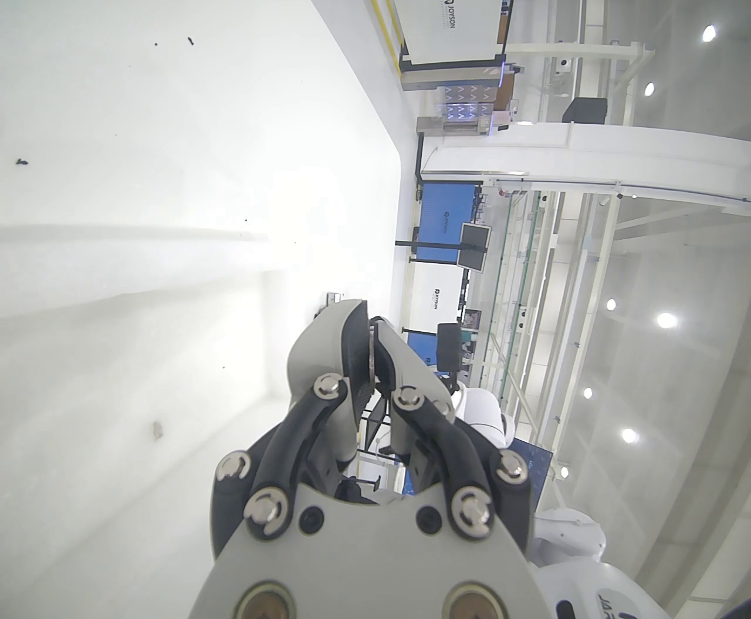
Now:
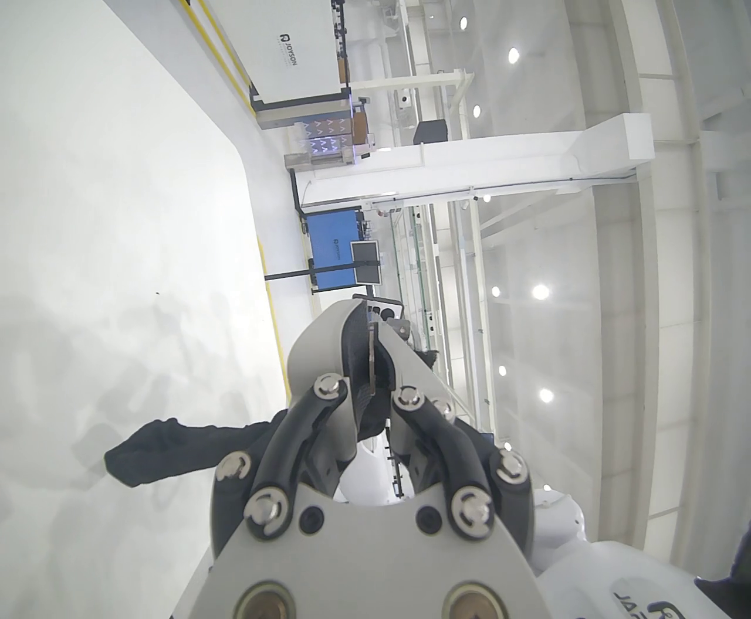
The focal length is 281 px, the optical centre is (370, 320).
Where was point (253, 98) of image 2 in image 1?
[402, 58]
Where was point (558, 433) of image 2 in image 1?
[628, 476]
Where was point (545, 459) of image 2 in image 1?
[603, 496]
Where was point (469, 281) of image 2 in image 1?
[583, 287]
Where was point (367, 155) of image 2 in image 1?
[505, 127]
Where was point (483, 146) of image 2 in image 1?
[644, 138]
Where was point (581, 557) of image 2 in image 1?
[585, 564]
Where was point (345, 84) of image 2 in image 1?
[501, 48]
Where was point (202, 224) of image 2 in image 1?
[368, 229]
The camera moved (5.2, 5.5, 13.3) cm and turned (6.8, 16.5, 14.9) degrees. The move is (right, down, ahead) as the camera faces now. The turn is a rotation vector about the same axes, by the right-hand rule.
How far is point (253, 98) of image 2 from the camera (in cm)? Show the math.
In image 1: (402, 58)
Lens distortion: too large to triangulate
Depth ≈ 288.4 cm
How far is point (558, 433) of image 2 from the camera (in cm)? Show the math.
In image 1: (628, 476)
Lens distortion: too large to triangulate
Depth ≈ 433.8 cm
